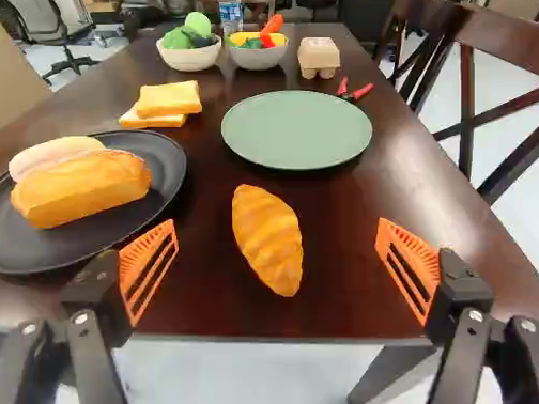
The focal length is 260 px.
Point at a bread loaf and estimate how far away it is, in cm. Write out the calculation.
Pixel: (82, 189)
Opposite edges: (70, 157), (89, 215)
Size in pixels = sqrt((89 - 70)**2 + (215 - 157)**2) = 61 px
Physical size ~ 7.0 cm
Distance = focal length * physical size / size in pixels = 260 * 7.0 / 61 = 29.8 cm
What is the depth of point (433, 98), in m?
2.185
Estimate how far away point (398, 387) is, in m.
0.473
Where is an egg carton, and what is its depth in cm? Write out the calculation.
Pixel: (319, 57)
Opposite edges: (297, 58), (339, 58)
Size in pixels = 339 - 297 = 42 px
Physical size ~ 9.9 cm
Distance = focal length * physical size / size in pixels = 260 * 9.9 / 42 = 61.3 cm
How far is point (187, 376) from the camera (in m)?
0.766
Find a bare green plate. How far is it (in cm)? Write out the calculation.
Pixel: (297, 130)
Opposite edges: (220, 130), (371, 130)
Size in pixels = 371 - 220 = 151 px
Physical size ~ 25.5 cm
Distance = focal length * physical size / size in pixels = 260 * 25.5 / 151 = 43.9 cm
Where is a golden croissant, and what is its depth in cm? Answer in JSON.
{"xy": [268, 239], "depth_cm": 24.0}
